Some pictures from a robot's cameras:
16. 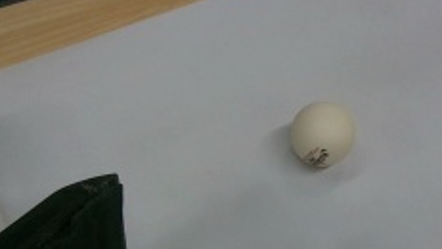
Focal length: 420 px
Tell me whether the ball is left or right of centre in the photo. Right
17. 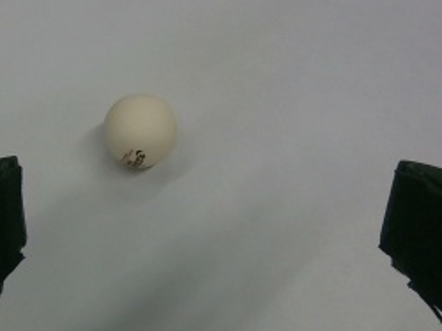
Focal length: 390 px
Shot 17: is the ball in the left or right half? Left
